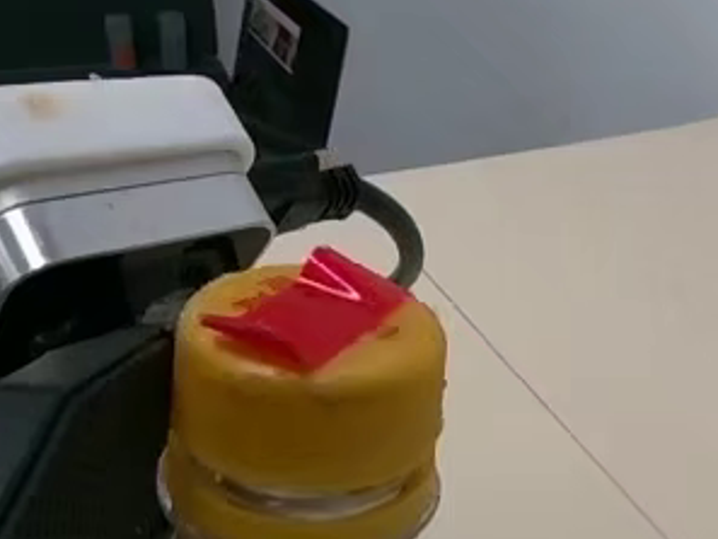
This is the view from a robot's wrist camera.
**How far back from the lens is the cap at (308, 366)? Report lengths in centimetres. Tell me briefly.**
Close to 8.9 cm.

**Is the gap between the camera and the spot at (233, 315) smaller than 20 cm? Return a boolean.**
True

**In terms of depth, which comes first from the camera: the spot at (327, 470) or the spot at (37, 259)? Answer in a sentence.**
I'd say the spot at (327, 470).

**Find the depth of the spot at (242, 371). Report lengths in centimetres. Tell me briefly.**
Around 9.0 cm.

